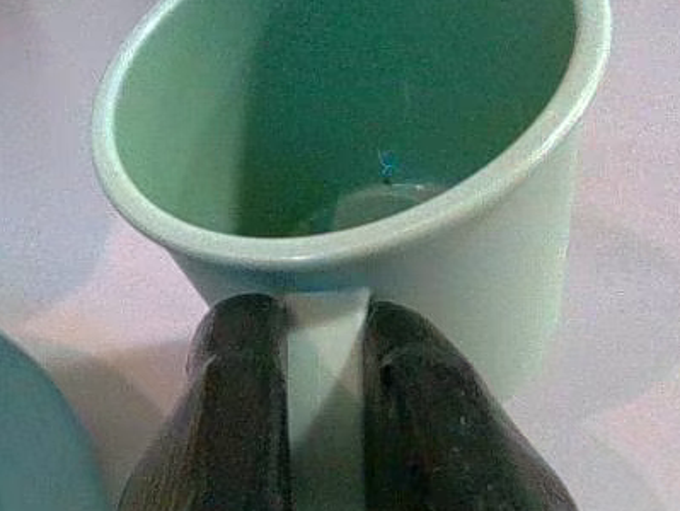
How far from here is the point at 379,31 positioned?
5.74 inches

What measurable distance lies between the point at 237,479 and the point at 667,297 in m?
0.192

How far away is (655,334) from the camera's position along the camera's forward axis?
0.207 metres

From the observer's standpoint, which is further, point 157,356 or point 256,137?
point 157,356

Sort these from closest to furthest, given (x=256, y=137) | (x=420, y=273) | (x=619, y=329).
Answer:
(x=420, y=273)
(x=256, y=137)
(x=619, y=329)

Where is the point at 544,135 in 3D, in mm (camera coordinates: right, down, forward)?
(26, -15, 91)

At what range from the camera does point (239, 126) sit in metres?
0.150

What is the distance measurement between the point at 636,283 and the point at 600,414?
5.5 centimetres

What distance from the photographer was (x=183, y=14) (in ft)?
0.425

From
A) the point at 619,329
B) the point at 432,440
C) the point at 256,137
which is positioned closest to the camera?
the point at 432,440

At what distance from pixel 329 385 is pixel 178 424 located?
23 mm

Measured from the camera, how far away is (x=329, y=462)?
0.083 metres

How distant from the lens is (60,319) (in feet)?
0.749

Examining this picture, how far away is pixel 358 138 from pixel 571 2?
0.227 feet

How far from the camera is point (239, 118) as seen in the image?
14.9 cm

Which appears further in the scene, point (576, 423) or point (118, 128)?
point (576, 423)

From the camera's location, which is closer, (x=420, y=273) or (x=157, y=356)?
(x=420, y=273)

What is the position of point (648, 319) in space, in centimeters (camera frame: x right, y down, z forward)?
(9.0, 1.9, 21.2)

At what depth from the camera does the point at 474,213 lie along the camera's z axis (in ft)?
0.292

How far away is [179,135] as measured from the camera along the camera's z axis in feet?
0.446

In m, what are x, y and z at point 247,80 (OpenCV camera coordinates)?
(-0.020, -0.037, 0.146)

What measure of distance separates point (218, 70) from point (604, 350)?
5.28 inches
